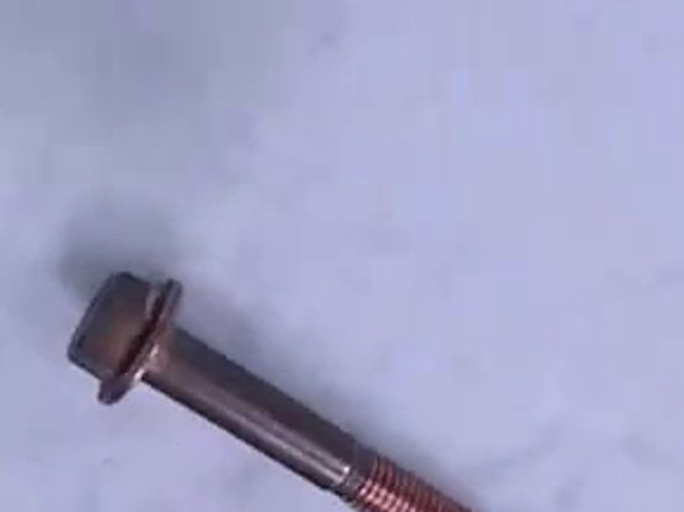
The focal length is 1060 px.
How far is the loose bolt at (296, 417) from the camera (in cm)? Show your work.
True span ≈ 6.2 cm
Opposite edges: (84, 316), (427, 479)
Apparent span = √((427 - 84)² + (479 - 316)²) = 380 px
Distance from the camera = focal length · true span / apparent span = 1060 · 6.2 / 380 = 17.3 cm
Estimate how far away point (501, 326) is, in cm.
16.6
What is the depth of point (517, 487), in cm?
17.8
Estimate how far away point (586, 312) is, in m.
0.166
